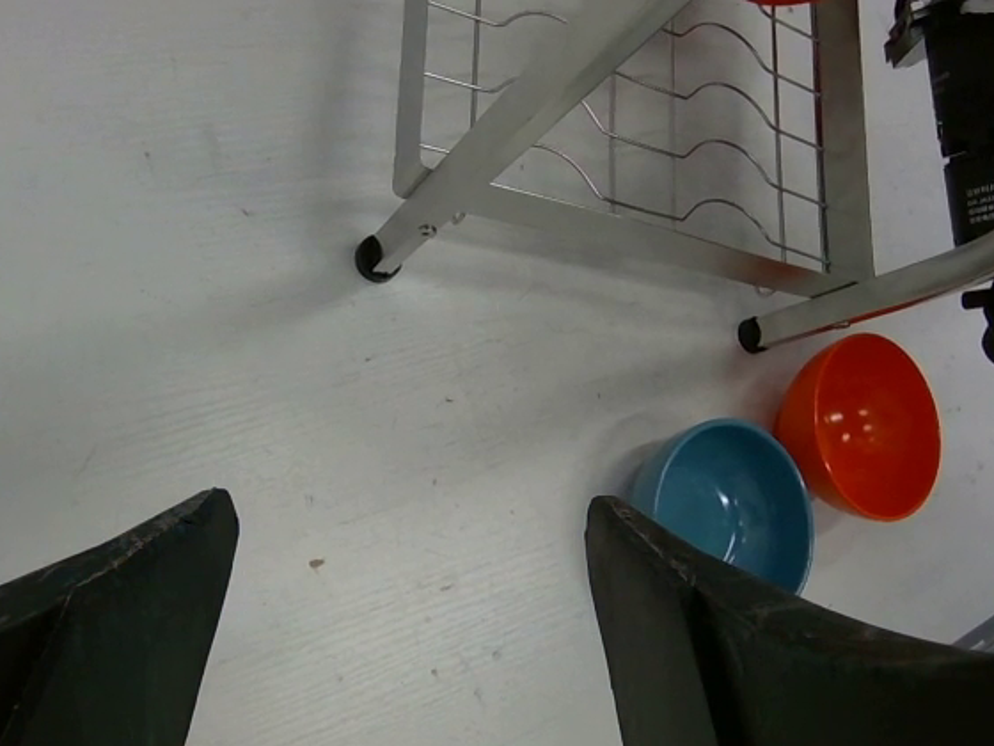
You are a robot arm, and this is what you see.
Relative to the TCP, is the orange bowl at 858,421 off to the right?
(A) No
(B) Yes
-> (B) Yes
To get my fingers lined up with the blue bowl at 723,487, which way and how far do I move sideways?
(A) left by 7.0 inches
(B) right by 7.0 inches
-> (B) right by 7.0 inches
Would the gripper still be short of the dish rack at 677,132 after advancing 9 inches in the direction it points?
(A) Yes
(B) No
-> (A) Yes
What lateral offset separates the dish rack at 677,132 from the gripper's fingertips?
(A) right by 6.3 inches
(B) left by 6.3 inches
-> (A) right by 6.3 inches
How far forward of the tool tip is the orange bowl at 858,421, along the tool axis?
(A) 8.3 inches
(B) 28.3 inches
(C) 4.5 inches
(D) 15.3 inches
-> (A) 8.3 inches
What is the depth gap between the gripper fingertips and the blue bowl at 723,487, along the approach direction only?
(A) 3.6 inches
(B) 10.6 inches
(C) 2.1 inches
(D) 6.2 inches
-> (D) 6.2 inches
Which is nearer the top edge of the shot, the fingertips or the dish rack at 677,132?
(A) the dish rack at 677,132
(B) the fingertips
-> (A) the dish rack at 677,132
